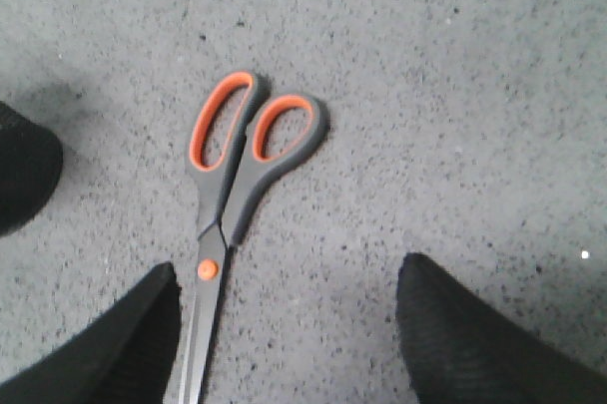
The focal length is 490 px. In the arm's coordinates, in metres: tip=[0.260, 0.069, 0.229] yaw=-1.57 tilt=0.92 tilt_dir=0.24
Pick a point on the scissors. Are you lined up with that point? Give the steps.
Scissors: at (231, 193)
Going straight down, the gripper lands at: (375, 361)
Error right in the picture ≈ -0.064 m
Error up in the picture ≈ 0.085 m
Picture right, in the arm's axes = (cos(yaw), sin(yaw)) = (cos(-1.57), sin(-1.57)) = (0.001, -1.000)
Picture up, in the arm's axes = (-sin(yaw), cos(yaw)) = (1.000, 0.001)
Move = error right · picture right + error up · picture up = -0.064 · (0.001, -1.000) + 0.085 · (1.000, 0.001) = (0.085, 0.064) m
Goal = tip + move = (0.260, 0.069) + (0.085, 0.064) = (0.345, 0.133) m
Distance to move = √(0.085² + 0.064²) = 0.106 m
Lined up (within 0.02 m)? 0.106 ≥ 0.02, so no
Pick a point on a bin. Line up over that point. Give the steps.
Bin: at (3, 174)
Going straight down, the gripper lands at: (375, 361)
Error right in the picture ≈ -0.200 m
Error up in the picture ≈ 0.112 m
Picture right, in the arm's axes = (cos(yaw), sin(yaw)) = (cos(-1.57), sin(-1.57)) = (0.001, -1.000)
Picture up, in the arm's axes = (-sin(yaw), cos(yaw)) = (1.000, 0.001)
Move = error right · picture right + error up · picture up = -0.200 · (0.001, -1.000) + 0.112 · (1.000, 0.001) = (0.112, 0.200) m
Goal = tip + move = (0.260, 0.069) + (0.112, 0.200) = (0.372, 0.269) m
Distance to move = √(0.112² + 0.200²) = 0.229 m
Lined up to begin with (within 0.02 m)? 0.229 ≥ 0.02, so no
